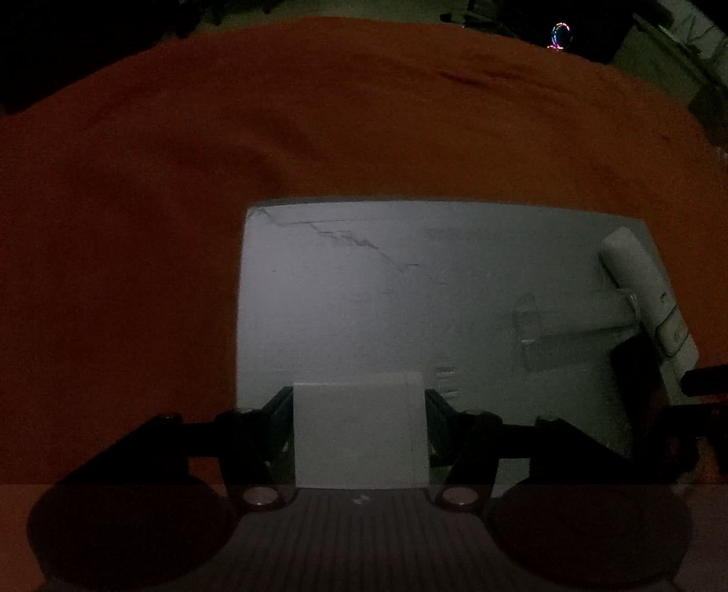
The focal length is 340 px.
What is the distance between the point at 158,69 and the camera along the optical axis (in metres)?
0.32

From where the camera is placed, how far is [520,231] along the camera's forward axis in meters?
0.20

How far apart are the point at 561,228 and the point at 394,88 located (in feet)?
0.74

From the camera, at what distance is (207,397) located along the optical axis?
184mm

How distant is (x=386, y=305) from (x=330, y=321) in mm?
29

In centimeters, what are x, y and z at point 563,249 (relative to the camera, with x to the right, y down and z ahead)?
(13.3, -4.6, 19.6)

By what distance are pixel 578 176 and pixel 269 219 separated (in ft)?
0.95

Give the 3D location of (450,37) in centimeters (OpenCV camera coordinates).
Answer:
(12.7, -41.0, 35.9)

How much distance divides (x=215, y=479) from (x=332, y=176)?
0.728 feet

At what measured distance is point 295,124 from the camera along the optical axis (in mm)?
268

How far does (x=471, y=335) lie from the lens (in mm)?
170

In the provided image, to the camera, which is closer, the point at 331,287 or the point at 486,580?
the point at 486,580

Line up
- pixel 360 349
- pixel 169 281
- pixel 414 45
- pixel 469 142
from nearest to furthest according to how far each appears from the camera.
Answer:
pixel 360 349
pixel 169 281
pixel 469 142
pixel 414 45

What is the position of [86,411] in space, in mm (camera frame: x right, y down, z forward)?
(-193, 64, 173)

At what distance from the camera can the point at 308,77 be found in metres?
0.30

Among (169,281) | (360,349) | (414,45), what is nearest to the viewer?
(360,349)

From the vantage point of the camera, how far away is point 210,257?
0.22m

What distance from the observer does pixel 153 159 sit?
0.827 feet

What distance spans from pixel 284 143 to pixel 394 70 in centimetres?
17.4

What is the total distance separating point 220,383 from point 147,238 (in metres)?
0.13

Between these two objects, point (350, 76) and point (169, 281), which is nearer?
point (169, 281)

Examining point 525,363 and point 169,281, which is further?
point 169,281

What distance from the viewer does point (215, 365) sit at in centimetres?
19.1
